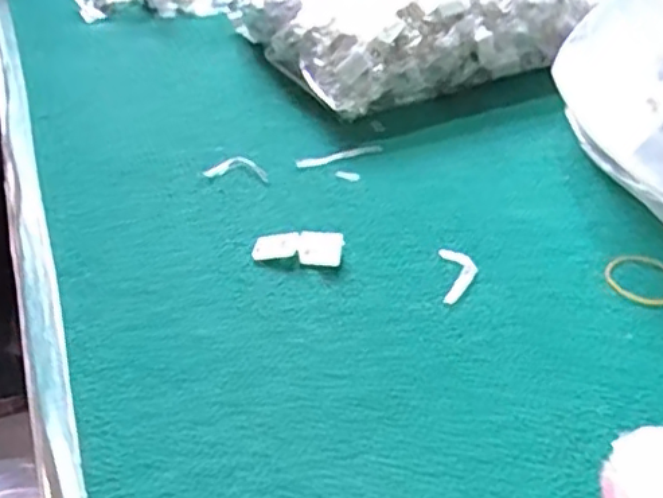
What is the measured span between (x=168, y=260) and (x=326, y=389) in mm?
152

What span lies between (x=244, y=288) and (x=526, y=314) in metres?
0.166

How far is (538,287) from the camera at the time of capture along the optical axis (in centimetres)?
46.4

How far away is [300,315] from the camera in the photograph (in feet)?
1.458

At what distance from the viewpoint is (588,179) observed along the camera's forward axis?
558 millimetres

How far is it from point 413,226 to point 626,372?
16.7 centimetres

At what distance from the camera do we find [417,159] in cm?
59.5

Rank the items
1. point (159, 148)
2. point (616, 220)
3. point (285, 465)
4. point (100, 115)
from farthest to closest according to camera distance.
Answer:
point (100, 115), point (159, 148), point (616, 220), point (285, 465)

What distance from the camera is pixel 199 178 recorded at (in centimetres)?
56.7

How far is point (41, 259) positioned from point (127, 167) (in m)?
0.115

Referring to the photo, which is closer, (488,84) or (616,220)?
(616,220)

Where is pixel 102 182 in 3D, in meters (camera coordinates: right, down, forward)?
(-0.171, -0.050, 0.568)

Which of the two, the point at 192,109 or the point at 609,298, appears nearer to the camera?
the point at 609,298

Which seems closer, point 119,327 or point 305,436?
point 305,436

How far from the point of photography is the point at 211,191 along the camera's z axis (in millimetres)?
552

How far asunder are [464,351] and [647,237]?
16.3 cm

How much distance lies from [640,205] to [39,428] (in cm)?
39.8

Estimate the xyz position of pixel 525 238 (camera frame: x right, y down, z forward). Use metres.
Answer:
(0.126, -0.007, 0.506)

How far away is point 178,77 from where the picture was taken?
69.7cm

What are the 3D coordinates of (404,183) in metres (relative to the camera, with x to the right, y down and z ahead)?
(0.053, -0.047, 0.562)

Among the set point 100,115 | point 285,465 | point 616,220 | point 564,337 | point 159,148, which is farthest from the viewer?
point 100,115

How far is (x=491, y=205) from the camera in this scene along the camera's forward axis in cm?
53.8

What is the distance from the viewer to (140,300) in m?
0.456
